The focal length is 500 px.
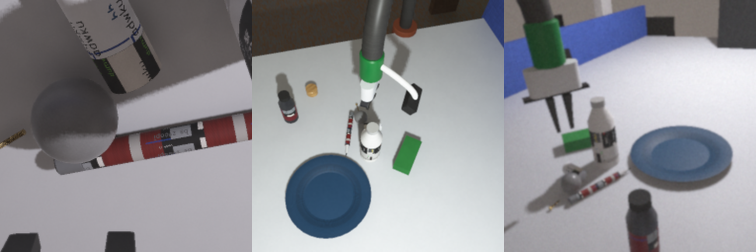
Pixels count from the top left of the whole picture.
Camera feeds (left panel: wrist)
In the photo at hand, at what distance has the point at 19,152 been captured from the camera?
269mm

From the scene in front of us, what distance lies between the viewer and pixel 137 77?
0.697 feet

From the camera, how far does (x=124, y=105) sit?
25.0cm

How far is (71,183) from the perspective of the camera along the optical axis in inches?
10.97

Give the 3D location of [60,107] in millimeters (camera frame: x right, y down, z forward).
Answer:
(-27, -8, 214)

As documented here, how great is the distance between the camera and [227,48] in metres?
0.23

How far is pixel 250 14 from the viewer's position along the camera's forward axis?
0.513 ft

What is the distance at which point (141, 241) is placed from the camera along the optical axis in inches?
11.81

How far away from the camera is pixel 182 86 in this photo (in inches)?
9.53

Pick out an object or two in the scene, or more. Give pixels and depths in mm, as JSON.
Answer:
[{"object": "battery", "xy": [109, 29], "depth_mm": 201}, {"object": "marker", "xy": [175, 140], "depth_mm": 244}]
